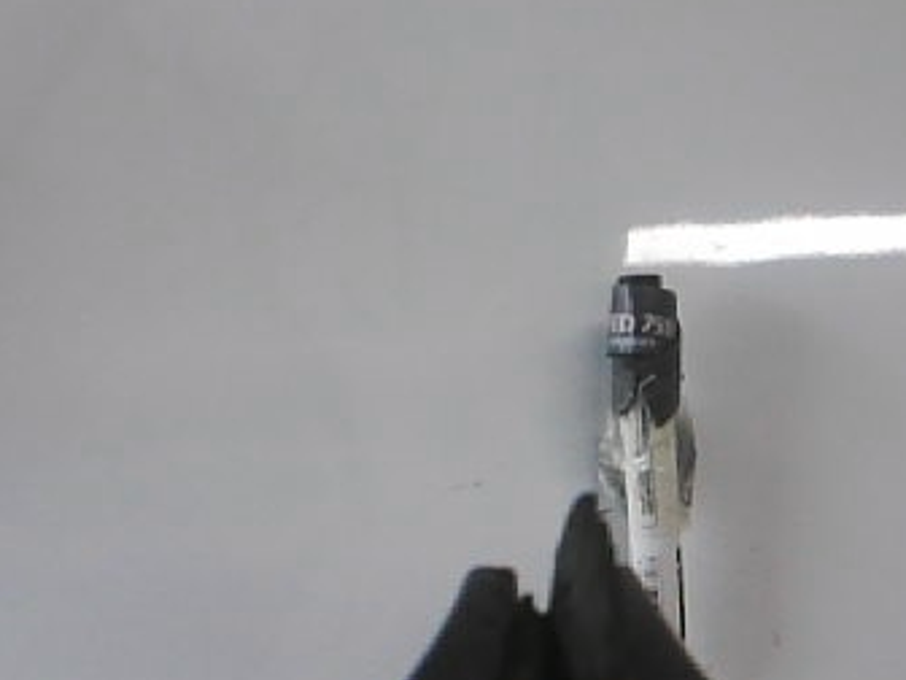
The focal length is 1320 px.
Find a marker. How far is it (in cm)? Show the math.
Location: (648, 433)
Opposite edges: (599, 456), (694, 456)
Size in the image = 694 - 599 = 95 px
Actual size ≈ 2.8 cm
Distance from the camera = focal length × actual size / size in the image = 1320 × 2.8 / 95 = 38.9 cm
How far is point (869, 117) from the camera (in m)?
0.399
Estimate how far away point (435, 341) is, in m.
0.402
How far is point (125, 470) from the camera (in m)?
0.404
